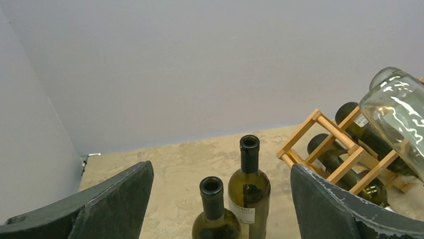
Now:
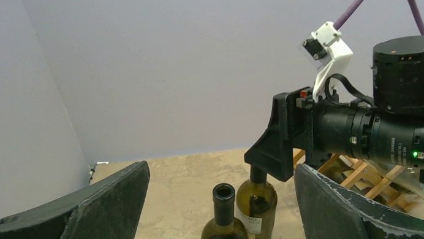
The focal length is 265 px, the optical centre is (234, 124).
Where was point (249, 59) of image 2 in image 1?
[240, 41]
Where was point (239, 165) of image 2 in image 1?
[234, 151]
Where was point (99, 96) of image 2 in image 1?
[85, 86]
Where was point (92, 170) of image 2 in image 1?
[85, 162]
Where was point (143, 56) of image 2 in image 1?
[128, 42]
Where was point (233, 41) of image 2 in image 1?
[222, 22]
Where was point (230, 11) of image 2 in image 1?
out of view
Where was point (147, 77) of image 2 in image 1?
[134, 64]
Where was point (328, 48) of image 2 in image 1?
moved
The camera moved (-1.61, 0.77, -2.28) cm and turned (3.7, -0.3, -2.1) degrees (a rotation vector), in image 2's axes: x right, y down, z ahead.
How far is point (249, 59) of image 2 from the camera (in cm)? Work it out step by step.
Match in image 1: (240, 41)
Lens distortion: small
Corrected for the turn = (240, 41) rotated by (-3.7, 0.3, 2.1) degrees = (244, 60)
Parallax in x = 244 - 249 = -5 px, too small to triangulate
Depth ≈ 71.9 cm
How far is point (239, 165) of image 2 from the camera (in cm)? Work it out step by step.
Match in image 1: (234, 151)
Lens distortion: small
Corrected for the turn = (234, 151) rotated by (-3.7, 0.3, 2.1) degrees = (234, 168)
Parallax in x = 234 - 239 = -5 px, too small to triangulate
Depth ≈ 80.2 cm
